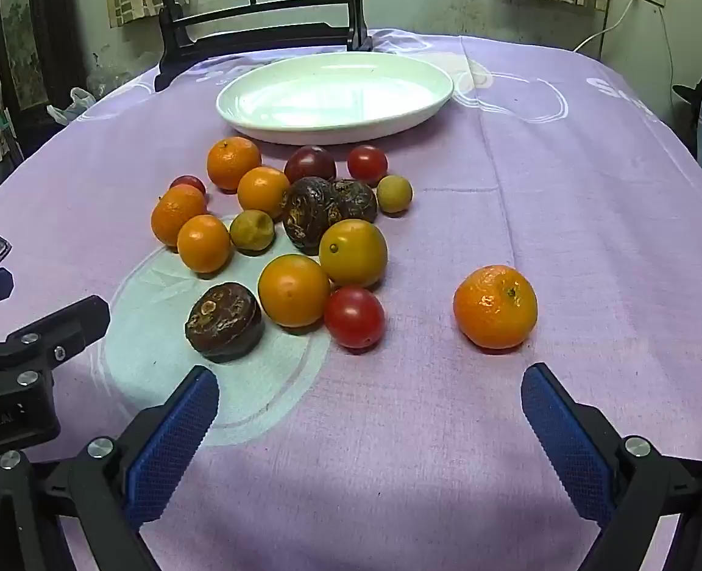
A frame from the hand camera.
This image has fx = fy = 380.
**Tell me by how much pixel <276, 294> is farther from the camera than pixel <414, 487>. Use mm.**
43

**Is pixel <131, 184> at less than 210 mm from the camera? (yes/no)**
no

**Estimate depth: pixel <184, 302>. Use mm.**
217

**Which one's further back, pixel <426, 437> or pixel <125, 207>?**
pixel <125, 207>

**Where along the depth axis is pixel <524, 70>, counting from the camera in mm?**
429

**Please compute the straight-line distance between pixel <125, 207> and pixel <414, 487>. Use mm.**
316

